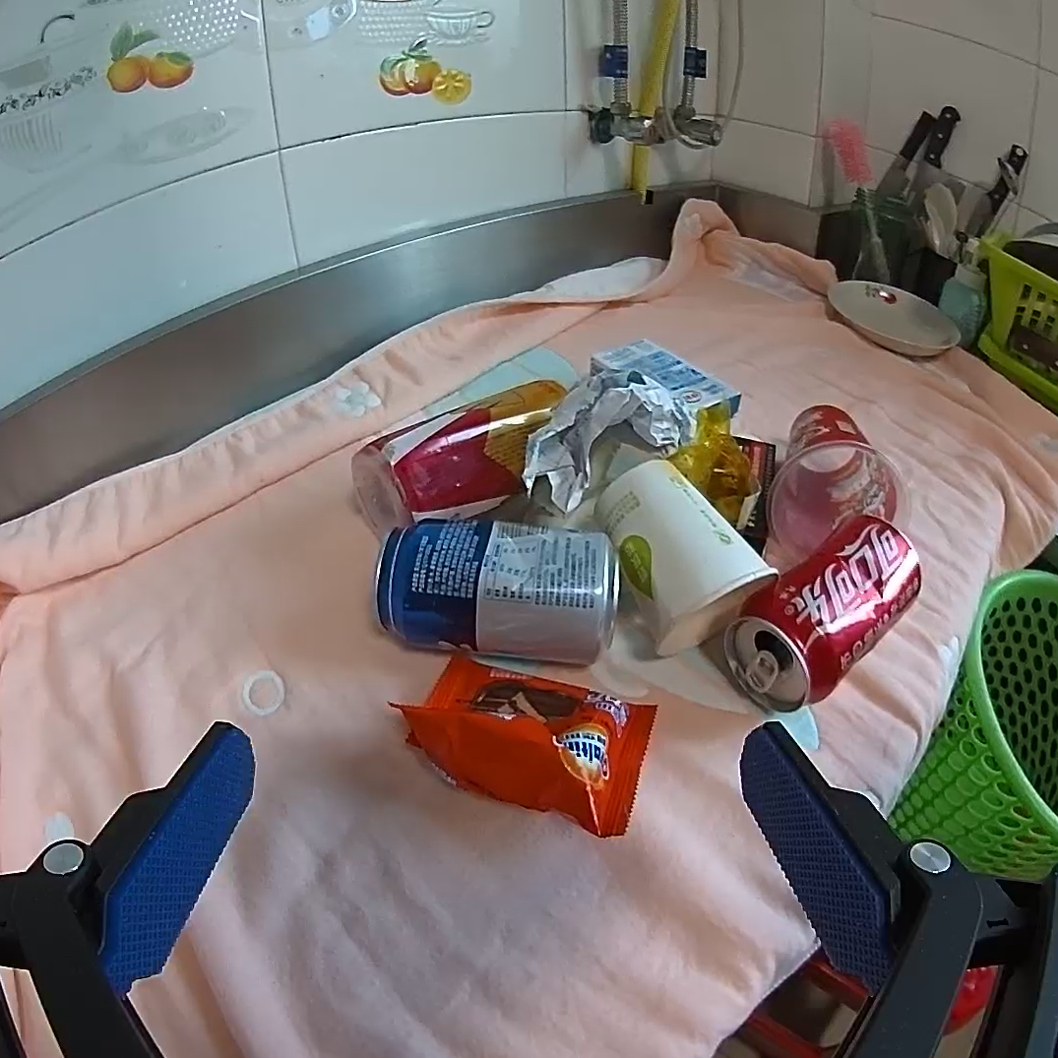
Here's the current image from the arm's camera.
narrower than 20 cm, the blue-and-silver drink can @ column 513, row 590? Yes
Okay, and how long is the blue-and-silver drink can @ column 513, row 590 (centimetres)? Tell me briefly. I'd guess 11.3 cm.
What is the length of the orange foil snack packet @ column 507, row 736 at its widest or tallest, whichever is longer (centimetres)? Tell me briefly. It's about 10.7 cm long.
ok so the pink towel @ column 408, row 980 and the blue-and-silver drink can @ column 513, row 590, which one is further away from the camera in this shot
Tell me briefly. It's the blue-and-silver drink can.
